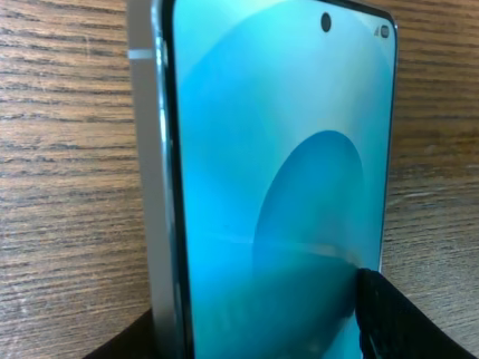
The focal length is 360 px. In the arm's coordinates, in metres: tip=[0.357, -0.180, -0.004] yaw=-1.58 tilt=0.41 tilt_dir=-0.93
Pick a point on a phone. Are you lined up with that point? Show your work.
Phone: pixel (264, 52)
Going straight down, the gripper lands at: (287, 287)
Error right in the picture ~ -0.012 m
Error up in the picture ~ 0.058 m
Picture right, in the arm's axes = (cos(yaw), sin(yaw)) = (cos(-1.58), sin(-1.58)) = (-0.009, -1.000)
Picture up, in the arm's axes = (-sin(yaw), cos(yaw)) = (1.000, -0.009)
Move = error right * picture right + error up * picture up = -0.012 * (-0.009, -1.000) + 0.058 * (1.000, -0.009) = (0.058, 0.011) m
Target = tip + move = (0.357, -0.180) + (0.058, 0.011) = (0.415, -0.169) m
Length of the move = sqrt(0.058**2 + 0.011**2) = 0.059 m
Lined up (within 0.02 m)? 0.059 >= 0.02, so no
